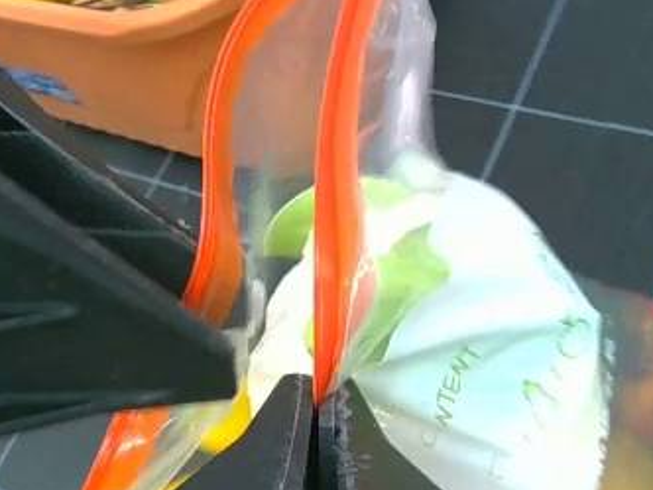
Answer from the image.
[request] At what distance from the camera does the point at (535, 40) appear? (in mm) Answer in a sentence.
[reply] Relative to the camera, the point at (535, 40) sits at a depth of 475 millimetres.
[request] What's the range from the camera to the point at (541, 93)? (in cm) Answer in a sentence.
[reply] The point at (541, 93) sits 45.7 centimetres from the camera.
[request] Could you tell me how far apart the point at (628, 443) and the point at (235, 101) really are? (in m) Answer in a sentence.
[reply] The point at (628, 443) and the point at (235, 101) sit about 0.270 metres from each other.
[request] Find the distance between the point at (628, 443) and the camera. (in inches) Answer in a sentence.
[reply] Measured from the camera, the point at (628, 443) is 13.8 inches away.
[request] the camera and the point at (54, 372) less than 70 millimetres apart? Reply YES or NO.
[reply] NO
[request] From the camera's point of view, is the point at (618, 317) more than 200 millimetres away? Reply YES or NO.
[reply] YES
